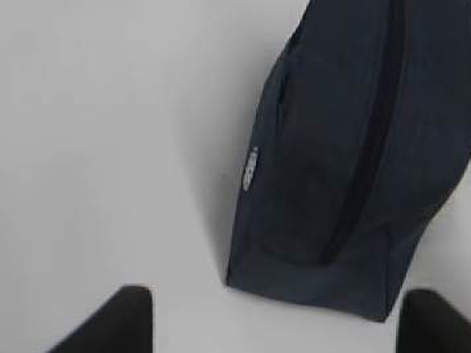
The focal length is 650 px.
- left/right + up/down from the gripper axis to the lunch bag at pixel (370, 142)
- Shift 53mm right and 50mm down.
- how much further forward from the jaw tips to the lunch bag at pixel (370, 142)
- The lunch bag at pixel (370, 142): 222mm.
